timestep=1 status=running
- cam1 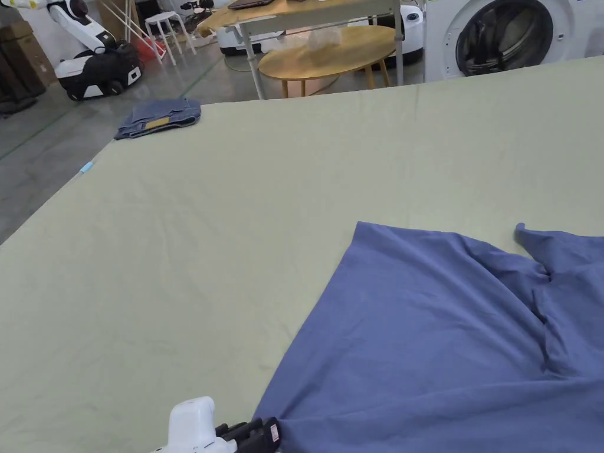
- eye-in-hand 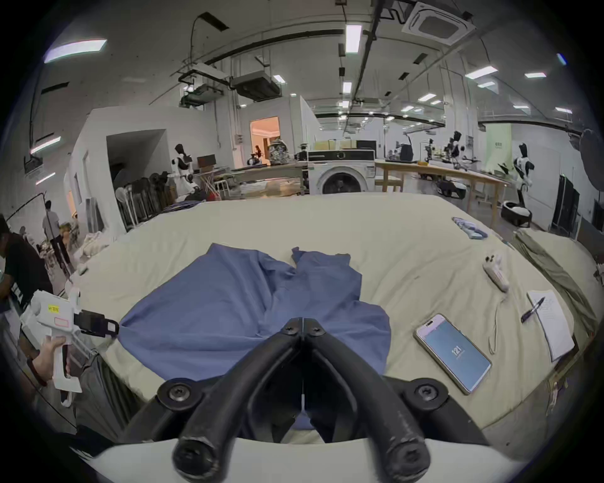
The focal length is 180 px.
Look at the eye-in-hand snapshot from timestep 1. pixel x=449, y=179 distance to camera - 3090 mm
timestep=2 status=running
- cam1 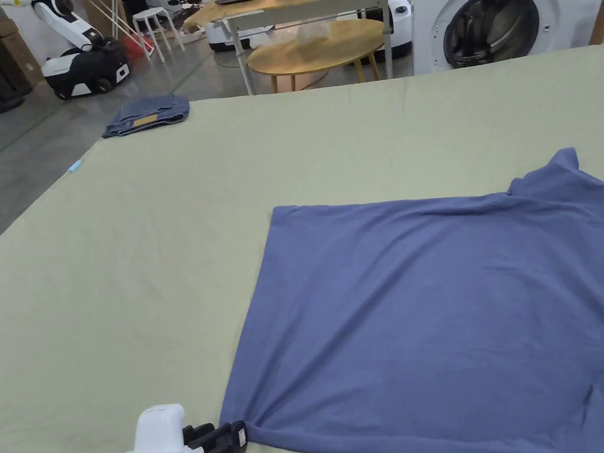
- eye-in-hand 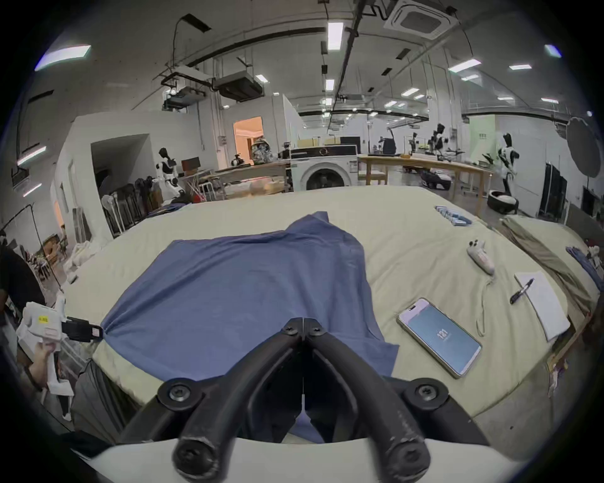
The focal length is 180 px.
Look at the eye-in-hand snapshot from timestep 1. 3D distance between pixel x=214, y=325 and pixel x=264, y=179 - 1675 mm
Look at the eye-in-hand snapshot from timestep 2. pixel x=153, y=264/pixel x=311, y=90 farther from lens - pixel x=311, y=90
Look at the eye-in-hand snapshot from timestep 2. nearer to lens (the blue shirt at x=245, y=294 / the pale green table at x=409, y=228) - the blue shirt
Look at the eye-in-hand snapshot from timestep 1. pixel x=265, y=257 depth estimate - 477 mm
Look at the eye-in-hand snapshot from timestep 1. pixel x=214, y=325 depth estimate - 287 mm
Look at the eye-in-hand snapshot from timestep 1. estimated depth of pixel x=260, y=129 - 5894 mm
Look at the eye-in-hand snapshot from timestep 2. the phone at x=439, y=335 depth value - 197 mm
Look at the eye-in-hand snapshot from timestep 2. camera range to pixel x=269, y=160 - 1721 mm
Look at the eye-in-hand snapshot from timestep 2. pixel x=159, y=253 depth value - 533 mm
